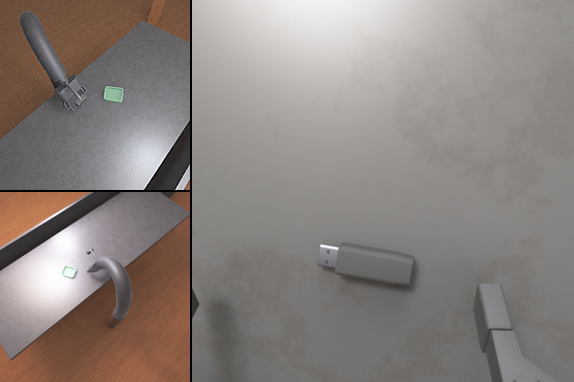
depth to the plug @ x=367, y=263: 13.4 centimetres.
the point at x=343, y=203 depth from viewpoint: 14.0 centimetres.
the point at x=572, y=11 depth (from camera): 12.8 centimetres.
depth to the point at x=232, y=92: 13.8 centimetres.
